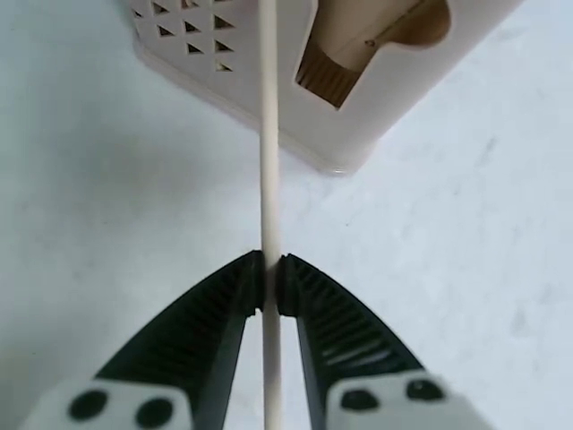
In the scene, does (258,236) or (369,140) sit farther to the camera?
(258,236)

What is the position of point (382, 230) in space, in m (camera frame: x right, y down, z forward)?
(0.050, 0.009, 0.230)

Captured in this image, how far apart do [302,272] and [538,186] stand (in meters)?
0.20

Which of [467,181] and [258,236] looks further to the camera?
[467,181]

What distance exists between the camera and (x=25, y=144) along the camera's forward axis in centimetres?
20.5

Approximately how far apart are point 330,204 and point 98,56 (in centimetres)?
15.2

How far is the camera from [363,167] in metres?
0.24

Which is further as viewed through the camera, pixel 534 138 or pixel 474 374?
pixel 534 138

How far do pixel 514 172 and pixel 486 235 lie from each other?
4.8 centimetres

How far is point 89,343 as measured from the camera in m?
0.19

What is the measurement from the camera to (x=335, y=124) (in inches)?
7.21

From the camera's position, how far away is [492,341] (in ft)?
0.74

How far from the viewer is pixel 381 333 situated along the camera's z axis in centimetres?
9.6

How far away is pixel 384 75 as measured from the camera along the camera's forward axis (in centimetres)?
13.8

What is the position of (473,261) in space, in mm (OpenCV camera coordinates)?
(104, 27, 236)

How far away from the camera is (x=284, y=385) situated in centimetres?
20.1

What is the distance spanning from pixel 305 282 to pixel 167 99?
153mm
